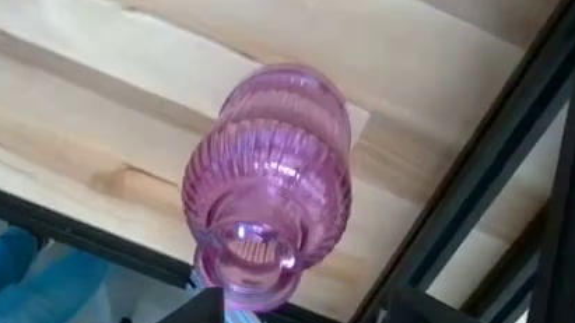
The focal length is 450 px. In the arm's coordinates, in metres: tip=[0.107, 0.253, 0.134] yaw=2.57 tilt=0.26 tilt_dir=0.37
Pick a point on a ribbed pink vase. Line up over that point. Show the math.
Ribbed pink vase: at (267, 171)
Where the gripper would land: (331, 114)
Gap right in the image ≈ -0.017 m
Gap up in the image ≈ 0.014 m (measured parallel to the ground, though from here the point appears below the landing spot)
Image right, in the arm's axes = (cos(yaw), sin(yaw)) = (cos(2.57), sin(2.57)) = (-0.841, 0.541)
Image up, in the arm's axes = (-sin(yaw), cos(yaw)) = (-0.541, -0.841)
Move = gap right * image right + gap up * image up = -0.017 * (-0.841, 0.541) + 0.014 * (-0.541, -0.841) = (0.007, -0.021) m
Goal = tip + move = (0.107, 0.253) + (0.007, -0.021) = (0.114, 0.232) m
Distance to move = sqrt(0.007^2 + (-0.021)^2) = 0.022 m
Already lined up (within 0.02 m)? 0.022 >= 0.02, so no
